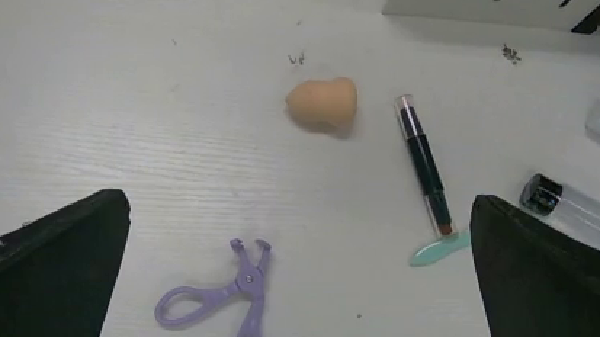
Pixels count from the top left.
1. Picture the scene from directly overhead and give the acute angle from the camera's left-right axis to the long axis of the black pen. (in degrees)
75
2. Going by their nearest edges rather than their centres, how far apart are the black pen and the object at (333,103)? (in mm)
43
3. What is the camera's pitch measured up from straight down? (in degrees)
19
